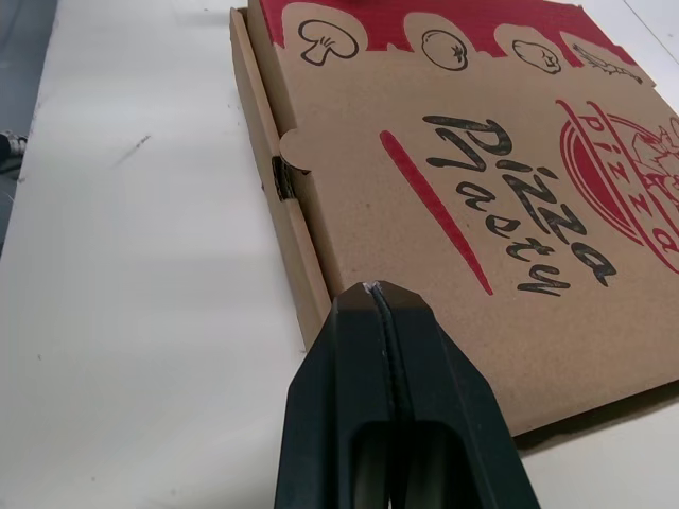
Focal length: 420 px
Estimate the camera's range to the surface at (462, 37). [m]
0.173 meters
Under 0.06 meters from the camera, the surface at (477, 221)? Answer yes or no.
No
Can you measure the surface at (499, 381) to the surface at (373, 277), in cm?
4.2 centimeters
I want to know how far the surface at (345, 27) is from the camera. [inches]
6.2 inches
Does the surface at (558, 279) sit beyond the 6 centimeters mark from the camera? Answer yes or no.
Yes
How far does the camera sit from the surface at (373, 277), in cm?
11.3 centimeters
